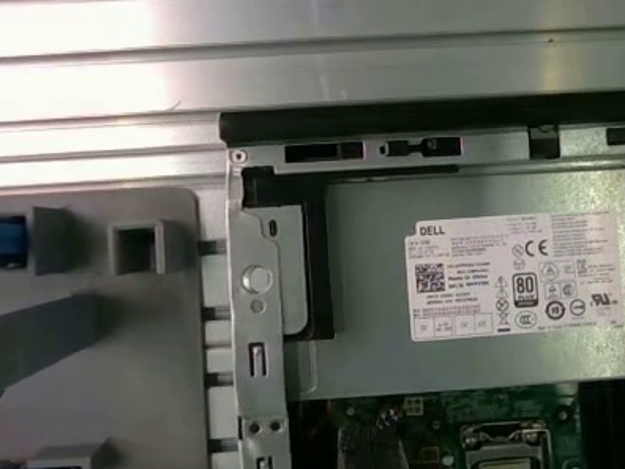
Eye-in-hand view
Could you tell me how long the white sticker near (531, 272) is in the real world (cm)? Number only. 7.7
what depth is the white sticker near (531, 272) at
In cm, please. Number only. 22.4
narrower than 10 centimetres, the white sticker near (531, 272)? yes
